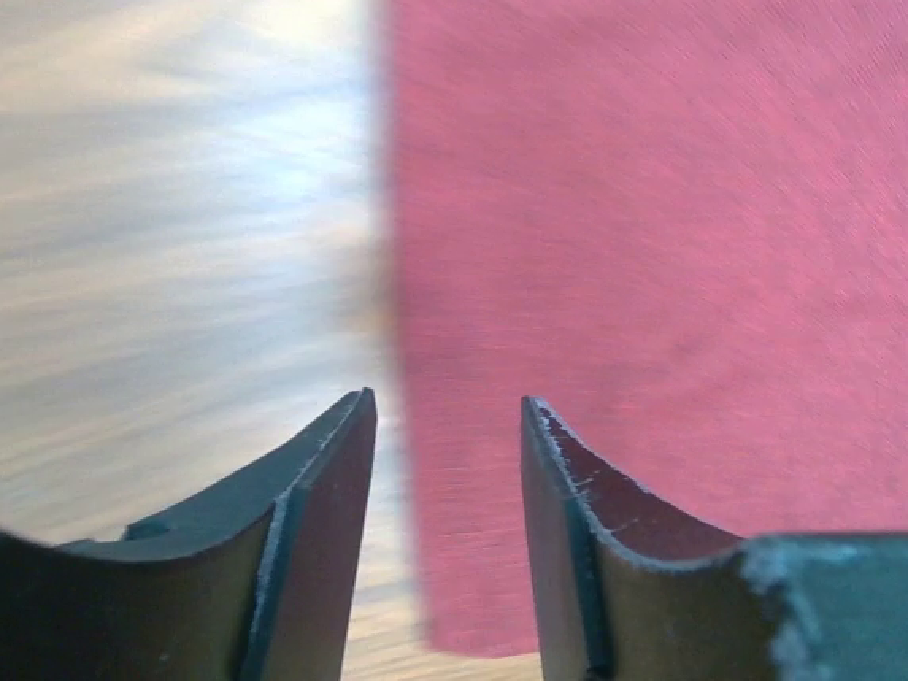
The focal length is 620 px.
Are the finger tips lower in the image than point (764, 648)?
No.
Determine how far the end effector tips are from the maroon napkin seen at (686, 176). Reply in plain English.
The gap between the jaw tips and the maroon napkin is about 0.123 m.
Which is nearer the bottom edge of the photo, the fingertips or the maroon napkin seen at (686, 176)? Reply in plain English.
The fingertips are closer to the bottom edge than the maroon napkin seen at (686, 176).
